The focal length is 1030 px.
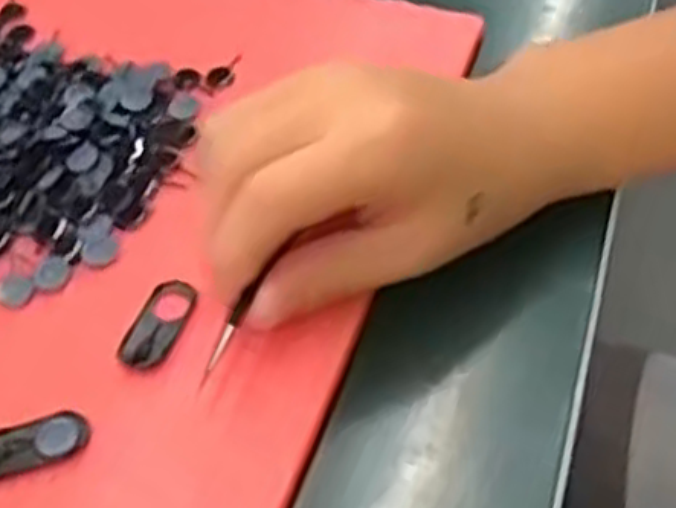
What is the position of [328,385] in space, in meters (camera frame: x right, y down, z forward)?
(-0.002, 0.034, 0.276)

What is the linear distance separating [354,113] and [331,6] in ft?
0.459

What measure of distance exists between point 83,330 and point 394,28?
0.162 metres

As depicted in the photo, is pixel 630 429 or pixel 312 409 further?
pixel 630 429

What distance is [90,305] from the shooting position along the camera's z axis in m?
0.304

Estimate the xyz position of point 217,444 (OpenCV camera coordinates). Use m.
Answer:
(-0.031, 0.048, 0.270)

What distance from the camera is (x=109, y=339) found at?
0.295 meters

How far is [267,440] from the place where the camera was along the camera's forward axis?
26.9 centimetres

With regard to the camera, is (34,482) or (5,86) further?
(5,86)

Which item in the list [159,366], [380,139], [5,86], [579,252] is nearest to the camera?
[380,139]

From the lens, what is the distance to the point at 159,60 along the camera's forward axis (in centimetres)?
37.4

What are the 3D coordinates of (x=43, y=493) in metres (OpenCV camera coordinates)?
(-0.074, 0.059, 0.267)

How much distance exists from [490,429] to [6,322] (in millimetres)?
141

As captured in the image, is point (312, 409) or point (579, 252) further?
point (579, 252)

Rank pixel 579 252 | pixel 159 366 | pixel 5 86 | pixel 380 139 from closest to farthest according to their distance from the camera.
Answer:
pixel 380 139
pixel 159 366
pixel 579 252
pixel 5 86

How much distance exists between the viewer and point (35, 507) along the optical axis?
0.264m

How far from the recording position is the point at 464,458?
27.9 cm

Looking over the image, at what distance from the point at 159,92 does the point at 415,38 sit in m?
0.096

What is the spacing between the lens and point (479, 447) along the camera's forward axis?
0.282m

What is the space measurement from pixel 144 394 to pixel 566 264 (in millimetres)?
132

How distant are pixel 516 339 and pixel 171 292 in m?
0.101

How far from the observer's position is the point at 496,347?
30.3 cm

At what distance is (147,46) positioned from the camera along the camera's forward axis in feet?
1.253
